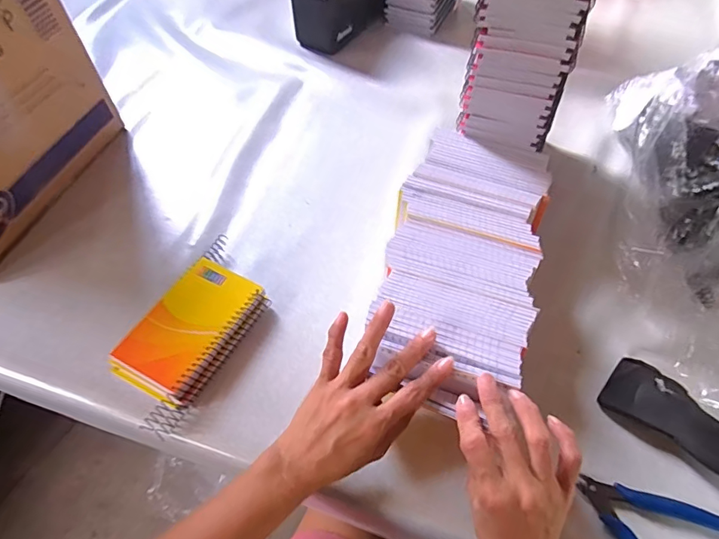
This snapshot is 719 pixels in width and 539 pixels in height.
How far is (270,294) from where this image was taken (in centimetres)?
51.0

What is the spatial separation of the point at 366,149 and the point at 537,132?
226mm

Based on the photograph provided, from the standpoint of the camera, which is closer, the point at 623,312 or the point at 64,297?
the point at 623,312

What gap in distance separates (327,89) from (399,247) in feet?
1.198

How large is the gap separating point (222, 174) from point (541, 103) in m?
0.400

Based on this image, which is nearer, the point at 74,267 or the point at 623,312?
the point at 623,312

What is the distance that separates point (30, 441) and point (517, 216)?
124.5 cm

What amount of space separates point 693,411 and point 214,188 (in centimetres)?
57.3

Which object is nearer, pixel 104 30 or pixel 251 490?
pixel 251 490

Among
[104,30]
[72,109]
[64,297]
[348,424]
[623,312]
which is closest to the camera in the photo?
[348,424]

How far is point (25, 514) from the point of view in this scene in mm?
1110

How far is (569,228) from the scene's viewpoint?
54.2 centimetres

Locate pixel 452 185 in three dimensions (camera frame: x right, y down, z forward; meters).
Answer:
(0.098, -0.087, 0.492)

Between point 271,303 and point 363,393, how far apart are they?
0.611 feet

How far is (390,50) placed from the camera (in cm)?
76.5

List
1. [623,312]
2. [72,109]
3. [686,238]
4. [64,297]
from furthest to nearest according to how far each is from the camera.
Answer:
[72,109]
[64,297]
[623,312]
[686,238]

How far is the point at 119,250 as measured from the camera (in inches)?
21.54

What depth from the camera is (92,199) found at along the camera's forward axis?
0.593 meters

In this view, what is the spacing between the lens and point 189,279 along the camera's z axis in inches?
19.27

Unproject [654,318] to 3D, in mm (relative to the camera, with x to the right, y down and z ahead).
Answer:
(290, 48, 451)

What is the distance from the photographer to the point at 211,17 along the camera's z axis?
831mm

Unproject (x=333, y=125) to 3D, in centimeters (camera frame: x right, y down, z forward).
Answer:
(-3.5, -19.8, 65.6)

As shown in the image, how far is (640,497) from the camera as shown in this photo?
0.377 m
